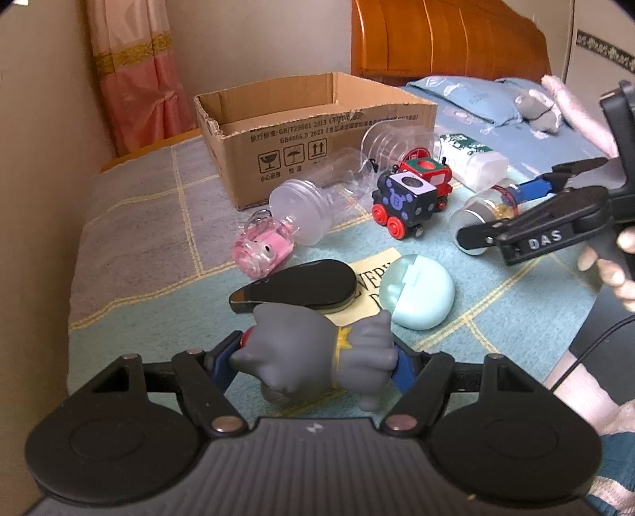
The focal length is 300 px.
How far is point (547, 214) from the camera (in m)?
0.14
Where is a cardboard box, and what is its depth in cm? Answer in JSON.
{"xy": [265, 131], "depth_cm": 22.1}
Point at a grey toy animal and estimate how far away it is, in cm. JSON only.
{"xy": [298, 355], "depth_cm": 11.6}
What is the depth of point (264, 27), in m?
0.82
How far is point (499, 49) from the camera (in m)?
1.04
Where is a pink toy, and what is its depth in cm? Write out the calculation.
Location: (263, 244)
Endpoints: (240, 269), (281, 222)
Span in pixels = sqrt((281 - 240)^2 + (269 - 222)^2) = 62 px
Actual span ≈ 4.4 cm
Distance = focal length * actual span / span in pixels = 300 * 4.4 / 62 = 21.3 cm
